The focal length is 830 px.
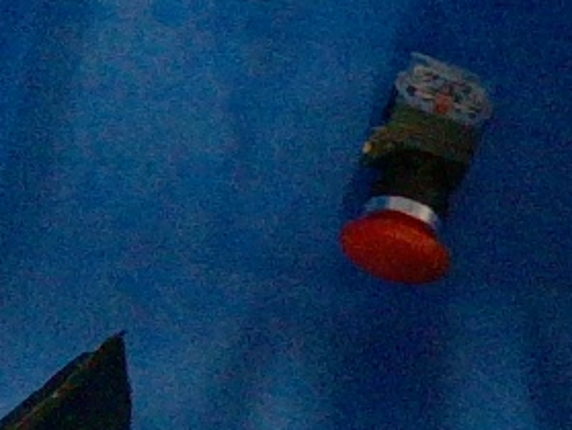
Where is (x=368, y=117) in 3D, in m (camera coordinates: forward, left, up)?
(0.328, -0.033, 0.039)

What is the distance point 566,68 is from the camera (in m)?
0.344

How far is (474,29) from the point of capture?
34.9 cm

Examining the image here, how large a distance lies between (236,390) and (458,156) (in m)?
0.112

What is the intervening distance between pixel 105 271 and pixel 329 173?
8.9cm

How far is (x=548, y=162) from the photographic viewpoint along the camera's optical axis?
32.6cm

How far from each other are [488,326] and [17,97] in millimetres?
193

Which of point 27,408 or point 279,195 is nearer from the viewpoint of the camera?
point 27,408

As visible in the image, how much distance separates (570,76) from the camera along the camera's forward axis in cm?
34.2

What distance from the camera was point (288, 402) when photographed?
285mm

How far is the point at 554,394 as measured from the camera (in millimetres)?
290

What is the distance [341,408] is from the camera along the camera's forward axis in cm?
28.5

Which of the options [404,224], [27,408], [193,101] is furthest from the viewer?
[193,101]

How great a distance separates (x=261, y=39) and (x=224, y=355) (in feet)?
0.431

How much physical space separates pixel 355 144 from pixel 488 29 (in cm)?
8.4

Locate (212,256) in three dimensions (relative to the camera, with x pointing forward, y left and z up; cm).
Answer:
(30.3, 2.6, -1.5)

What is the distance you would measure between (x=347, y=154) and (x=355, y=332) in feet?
0.233

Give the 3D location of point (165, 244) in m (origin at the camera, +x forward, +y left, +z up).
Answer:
(0.305, 0.043, -0.010)

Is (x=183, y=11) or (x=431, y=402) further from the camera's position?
(x=183, y=11)

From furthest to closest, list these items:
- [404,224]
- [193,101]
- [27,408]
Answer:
[193,101], [404,224], [27,408]

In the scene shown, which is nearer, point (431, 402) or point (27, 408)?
point (27, 408)

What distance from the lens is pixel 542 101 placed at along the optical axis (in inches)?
13.26

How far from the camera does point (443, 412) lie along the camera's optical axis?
11.23 inches
